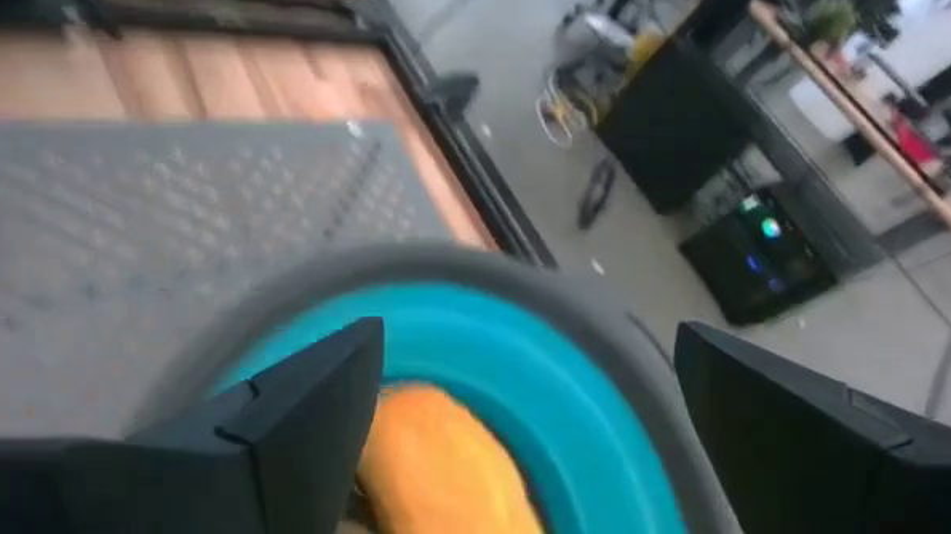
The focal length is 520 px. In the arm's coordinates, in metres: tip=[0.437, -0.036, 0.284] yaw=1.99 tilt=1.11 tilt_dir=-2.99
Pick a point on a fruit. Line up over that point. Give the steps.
Fruit: at (440, 458)
Going straight down, the gripper lands at: (388, 460)
Offset right in the picture ≈ 0.018 m
Offset up in the picture ≈ 0.003 m
Picture right, in the arm's axes = (cos(yaw), sin(yaw)) = (cos(1.99), sin(1.99)) = (-0.407, 0.913)
Picture up, in the arm's axes = (-sin(yaw), cos(yaw)) = (-0.913, -0.407)
Move = offset right × picture right + offset up × picture up = 0.018 × (-0.407, 0.913) + 0.003 × (-0.913, -0.407) = (-0.010, 0.015) m
Goal = tip + move = (0.437, -0.036) + (-0.010, 0.015) = (0.427, -0.021) m
Length of the move = √((-0.010)² + 0.015²) = 0.018 m
Lined up before moving (within 0.02 m)? 0.018 < 0.02, so yes
